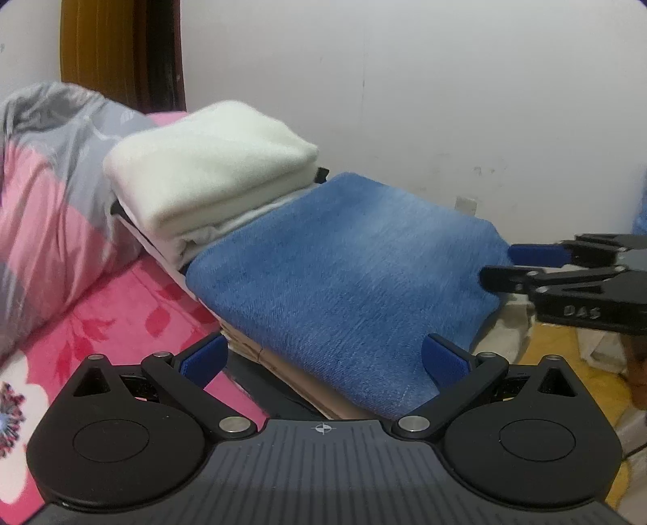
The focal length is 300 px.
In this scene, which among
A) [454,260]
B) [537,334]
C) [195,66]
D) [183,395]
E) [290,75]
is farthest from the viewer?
[195,66]

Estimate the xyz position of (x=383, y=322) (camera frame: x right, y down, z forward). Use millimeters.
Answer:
(30, 28, 153)

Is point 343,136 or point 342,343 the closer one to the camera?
point 342,343

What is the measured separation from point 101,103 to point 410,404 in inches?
30.16

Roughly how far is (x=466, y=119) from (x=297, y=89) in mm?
729

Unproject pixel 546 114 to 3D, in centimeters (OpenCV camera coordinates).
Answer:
(74.3, -51.6, 72.5)

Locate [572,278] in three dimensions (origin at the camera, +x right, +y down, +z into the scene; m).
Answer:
(0.147, 0.006, 0.137)

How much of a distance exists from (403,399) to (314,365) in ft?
0.15

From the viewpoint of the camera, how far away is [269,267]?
0.19m

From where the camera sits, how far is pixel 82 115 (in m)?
0.43

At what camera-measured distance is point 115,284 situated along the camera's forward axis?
1.418ft

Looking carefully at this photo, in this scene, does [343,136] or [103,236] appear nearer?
[103,236]

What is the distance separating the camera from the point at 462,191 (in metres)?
1.06

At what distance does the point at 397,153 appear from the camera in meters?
1.12

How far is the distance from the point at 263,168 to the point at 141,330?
270 mm

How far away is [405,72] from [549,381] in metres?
1.15

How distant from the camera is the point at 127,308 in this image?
1.276 feet

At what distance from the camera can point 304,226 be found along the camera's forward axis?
232 mm

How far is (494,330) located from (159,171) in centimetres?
31.5

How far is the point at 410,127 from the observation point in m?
1.03

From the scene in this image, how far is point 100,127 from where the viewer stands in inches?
17.89

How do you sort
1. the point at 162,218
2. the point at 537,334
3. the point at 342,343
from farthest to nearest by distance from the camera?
1. the point at 537,334
2. the point at 162,218
3. the point at 342,343

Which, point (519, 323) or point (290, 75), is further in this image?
point (290, 75)
